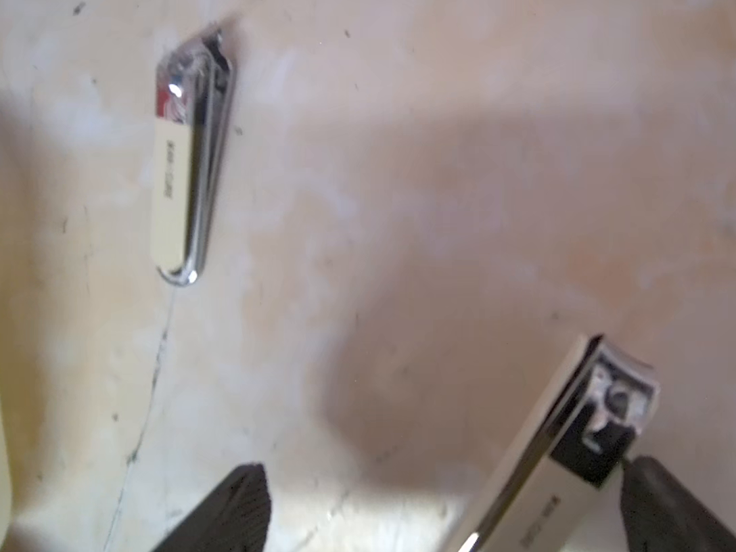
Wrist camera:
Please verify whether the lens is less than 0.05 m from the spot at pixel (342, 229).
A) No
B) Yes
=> A)
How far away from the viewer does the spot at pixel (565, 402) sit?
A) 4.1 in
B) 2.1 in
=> A)
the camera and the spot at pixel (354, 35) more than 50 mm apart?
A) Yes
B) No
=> A)
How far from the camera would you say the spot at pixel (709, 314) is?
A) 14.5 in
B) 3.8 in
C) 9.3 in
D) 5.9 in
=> B)
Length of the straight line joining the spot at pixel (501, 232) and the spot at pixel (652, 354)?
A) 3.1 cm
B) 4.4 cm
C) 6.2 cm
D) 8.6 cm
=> B)
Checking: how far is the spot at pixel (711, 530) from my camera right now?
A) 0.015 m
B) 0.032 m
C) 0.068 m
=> C)
